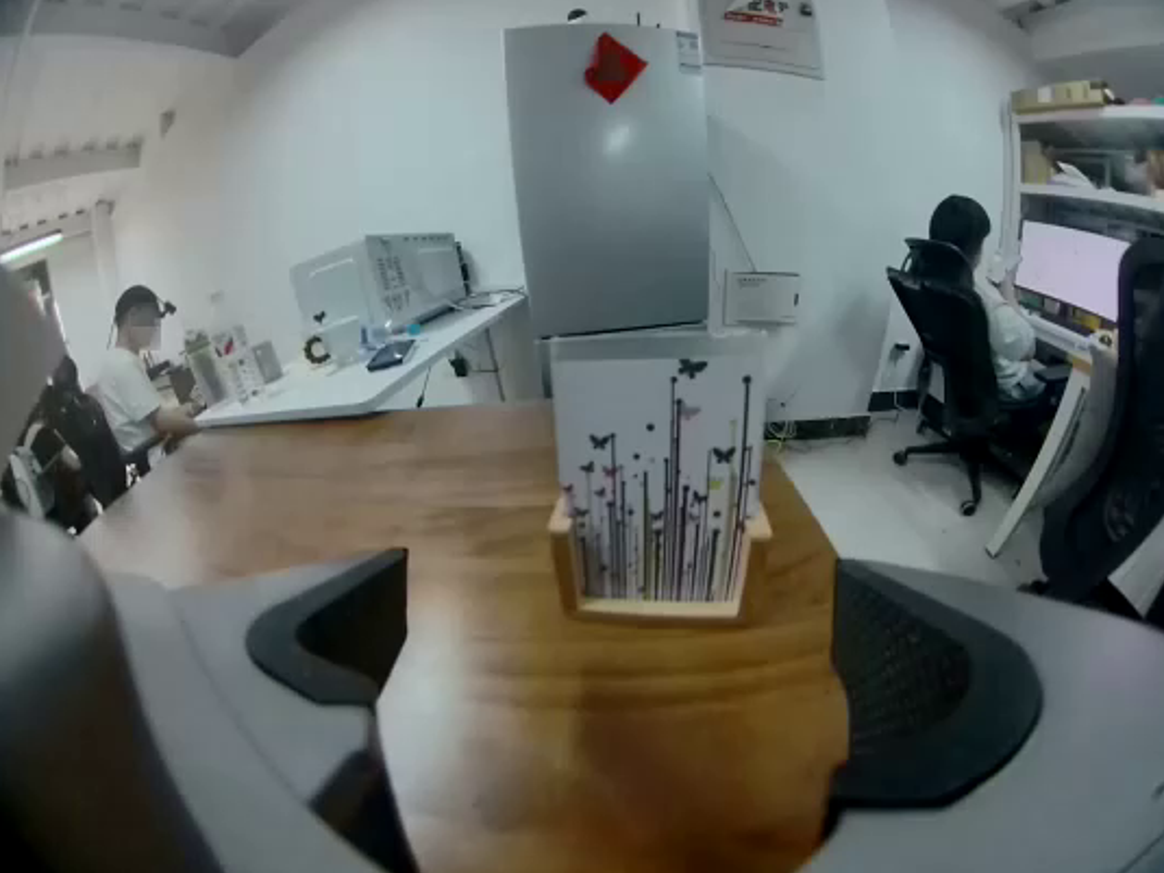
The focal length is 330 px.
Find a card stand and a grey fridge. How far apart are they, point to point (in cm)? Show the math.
Card stand: pixel (658, 510), depth ≈ 15.2 cm
Grey fridge: pixel (608, 205), depth ≈ 79.0 cm
Difference across the image ≈ 58.2 cm
Depth difference = 79.0 - 15.2 = 63.8 cm
Total distance = √(difference across the image² + depth difference²) = √(58.2² + 63.8²) = 86.4 cm
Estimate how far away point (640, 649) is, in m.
0.148
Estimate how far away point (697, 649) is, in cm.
14.5
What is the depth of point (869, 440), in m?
1.493
